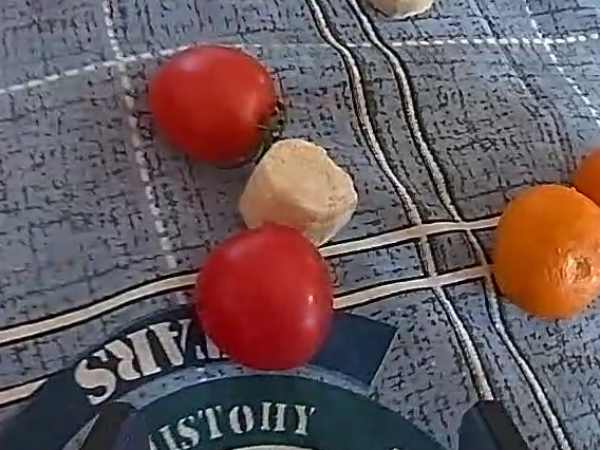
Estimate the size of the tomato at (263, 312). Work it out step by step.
Actual size ≈ 3.3 cm
Edge pixels: (263, 226), (263, 370)
Size in pixels = 370 - 226 = 144 px
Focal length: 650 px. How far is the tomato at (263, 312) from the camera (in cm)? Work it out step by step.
Depth = focal length · actual size / size in pixels = 650 · 3.3 / 144 = 14.9 cm
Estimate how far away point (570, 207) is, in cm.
16.3
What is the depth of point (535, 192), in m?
0.169
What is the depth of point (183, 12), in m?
0.198
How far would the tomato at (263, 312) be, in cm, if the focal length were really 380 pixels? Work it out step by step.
Depth = focal length · actual size / size in pixels = 380 · 3.3 / 144 = 8.7 cm
